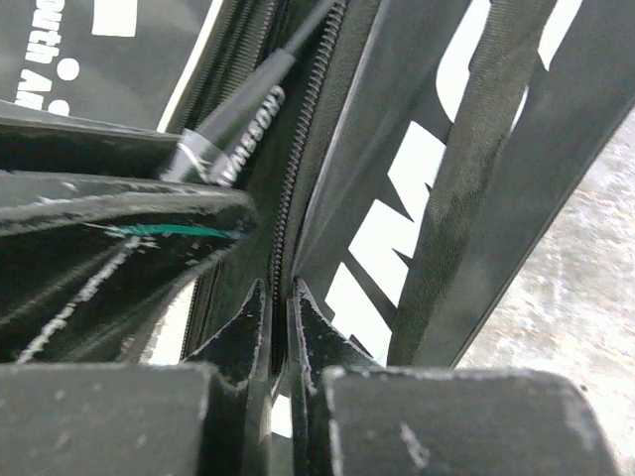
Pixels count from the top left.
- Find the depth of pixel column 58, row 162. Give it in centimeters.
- 9.7 cm
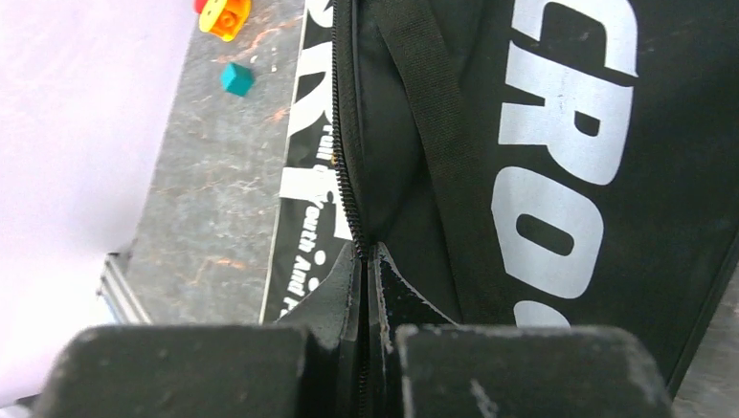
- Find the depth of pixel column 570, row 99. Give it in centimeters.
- 21.5 cm
